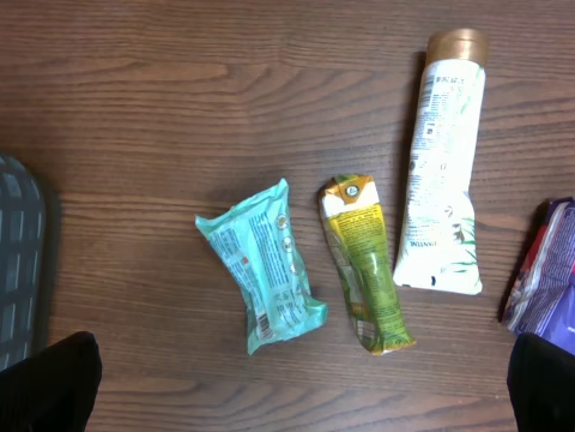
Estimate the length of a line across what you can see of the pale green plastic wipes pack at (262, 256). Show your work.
Actual size ≈ 12.1 cm
Endpoints: (240, 202), (296, 337)
Size in pixels = √((296 − 240)² + (337 − 202)²) = 146 px
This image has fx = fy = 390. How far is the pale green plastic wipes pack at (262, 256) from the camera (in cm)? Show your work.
Depth = focal length × actual size ÷ size in pixels = 390 × 12.1 ÷ 146 = 32.3 cm
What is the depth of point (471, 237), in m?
0.305
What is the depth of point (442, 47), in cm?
30.6
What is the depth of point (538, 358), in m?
0.078
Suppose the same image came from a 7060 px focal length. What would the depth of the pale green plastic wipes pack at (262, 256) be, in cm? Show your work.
Depth = focal length × actual size ÷ size in pixels = 7060 × 12.1 ÷ 146 = 585.1 cm
